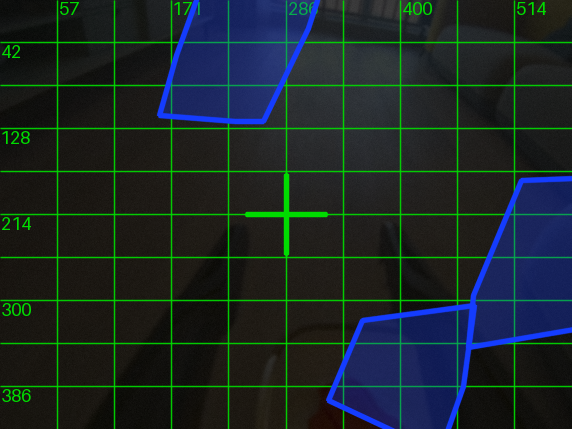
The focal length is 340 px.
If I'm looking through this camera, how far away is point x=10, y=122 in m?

Around 1.20m.

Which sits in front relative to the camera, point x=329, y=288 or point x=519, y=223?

The nearer one is point x=329, y=288.

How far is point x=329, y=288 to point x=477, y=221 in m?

roughly 0.55m

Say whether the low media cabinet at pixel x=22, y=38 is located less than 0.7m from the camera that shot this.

No

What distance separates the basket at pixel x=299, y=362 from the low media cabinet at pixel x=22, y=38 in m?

My estimate is 1.44m.

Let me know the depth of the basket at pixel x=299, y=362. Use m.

I'd say 0.50m.

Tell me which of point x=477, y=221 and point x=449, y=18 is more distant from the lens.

point x=449, y=18

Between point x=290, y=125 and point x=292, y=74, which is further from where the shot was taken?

I'd go with point x=292, y=74.

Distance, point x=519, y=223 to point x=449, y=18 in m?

Around 2.05m.

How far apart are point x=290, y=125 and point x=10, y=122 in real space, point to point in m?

About 0.97m apart.

